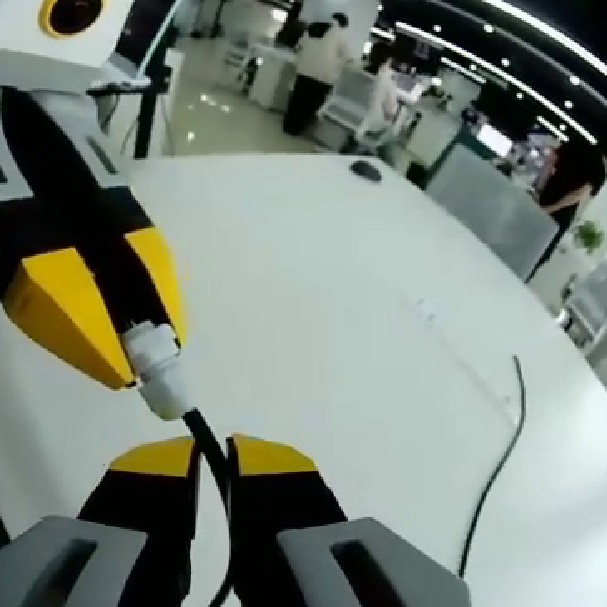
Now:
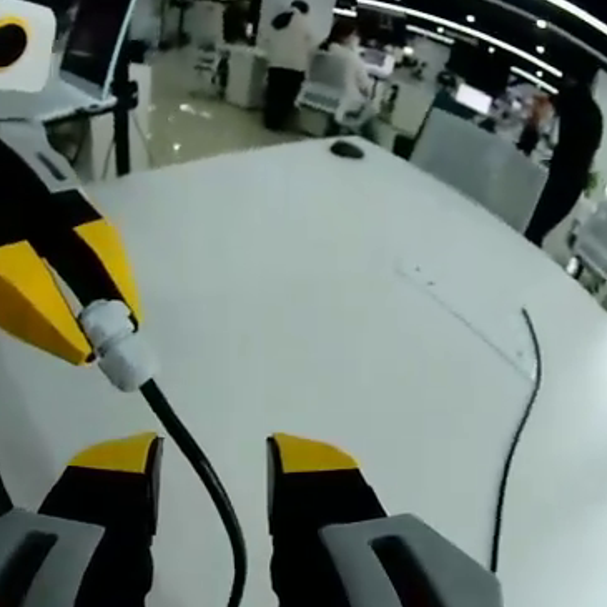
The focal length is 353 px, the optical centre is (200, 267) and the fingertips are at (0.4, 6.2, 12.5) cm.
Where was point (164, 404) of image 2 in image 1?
[205, 428]
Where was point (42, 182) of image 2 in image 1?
[92, 173]
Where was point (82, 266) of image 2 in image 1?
[130, 282]
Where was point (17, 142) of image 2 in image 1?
[67, 121]
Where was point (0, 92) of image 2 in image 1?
[57, 61]
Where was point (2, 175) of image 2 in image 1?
[48, 161]
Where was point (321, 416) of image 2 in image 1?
[310, 431]
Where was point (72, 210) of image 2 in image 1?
[123, 213]
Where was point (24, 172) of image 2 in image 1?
[72, 159]
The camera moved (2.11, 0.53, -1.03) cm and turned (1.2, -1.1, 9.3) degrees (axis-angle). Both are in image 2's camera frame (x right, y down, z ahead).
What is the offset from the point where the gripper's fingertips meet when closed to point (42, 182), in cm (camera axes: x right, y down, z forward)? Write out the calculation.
Match in image 1: (92, 173)
Lens distortion: too large to triangulate
Estimated depth ≈ 14.6 cm
Right of the camera ≈ -7.2 cm
Down from the camera ≈ -3.9 cm
From the fingertips = (right, down, depth) - fingertips = (-7.2, -3.9, 14.6) - (0.4, 6.2, 12.5) = (-7.6, -10.1, 2.1) cm
Would closing now pinch that exact spot? no
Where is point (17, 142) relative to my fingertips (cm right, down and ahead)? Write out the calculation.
Match in image 1: (67, 121)
Lens distortion: too large to triangulate
Estimated depth ≈ 15.3 cm
Right of the camera ≈ -9.3 cm
Down from the camera ≈ -6.4 cm
From the fingertips = (right, down, depth) - fingertips = (-9.3, -6.4, 15.3) - (0.4, 6.2, 12.5) = (-9.7, -12.6, 2.8) cm
Would closing now pinch that exact spot? no
